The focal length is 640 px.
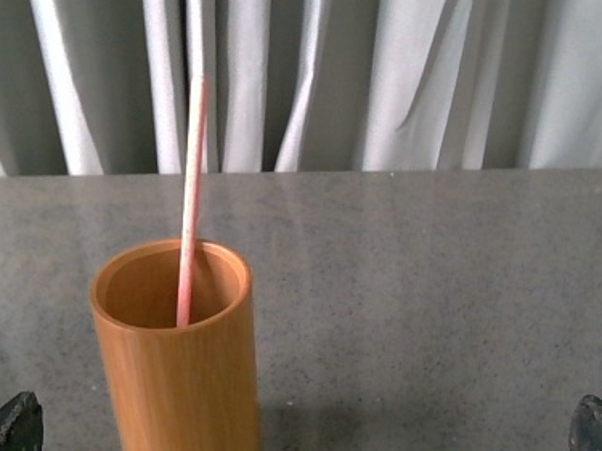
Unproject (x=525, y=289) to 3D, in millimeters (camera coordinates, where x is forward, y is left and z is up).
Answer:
(536, -183, -53)

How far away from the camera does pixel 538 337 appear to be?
19.02 inches

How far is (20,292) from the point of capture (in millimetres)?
515

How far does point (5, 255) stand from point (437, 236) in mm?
398

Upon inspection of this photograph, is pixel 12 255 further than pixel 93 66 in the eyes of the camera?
No

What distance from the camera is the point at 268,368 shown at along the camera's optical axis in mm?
446

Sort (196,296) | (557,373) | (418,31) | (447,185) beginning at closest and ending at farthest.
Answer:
1. (196,296)
2. (557,373)
3. (418,31)
4. (447,185)

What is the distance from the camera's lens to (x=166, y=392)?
0.971ft

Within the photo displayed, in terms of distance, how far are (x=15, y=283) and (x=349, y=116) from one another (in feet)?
1.272

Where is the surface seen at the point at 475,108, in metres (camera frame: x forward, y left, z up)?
(0.694, -0.182, 0.122)

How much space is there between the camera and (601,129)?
2.297ft

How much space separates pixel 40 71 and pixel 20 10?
0.064 m

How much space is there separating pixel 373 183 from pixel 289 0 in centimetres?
20.4

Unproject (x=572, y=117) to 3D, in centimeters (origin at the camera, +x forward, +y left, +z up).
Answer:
(69.9, -28.3, 11.2)

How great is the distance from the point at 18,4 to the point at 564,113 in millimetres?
575

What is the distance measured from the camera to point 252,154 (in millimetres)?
704

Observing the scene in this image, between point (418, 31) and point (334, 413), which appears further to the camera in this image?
point (418, 31)

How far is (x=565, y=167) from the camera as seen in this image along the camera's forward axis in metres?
0.733

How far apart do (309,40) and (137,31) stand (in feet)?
0.583

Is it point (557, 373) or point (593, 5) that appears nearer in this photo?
point (557, 373)

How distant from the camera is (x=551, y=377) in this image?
1.462 ft

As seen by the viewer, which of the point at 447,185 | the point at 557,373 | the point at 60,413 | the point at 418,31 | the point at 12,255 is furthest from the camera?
the point at 447,185

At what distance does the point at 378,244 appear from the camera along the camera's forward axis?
1.937 feet
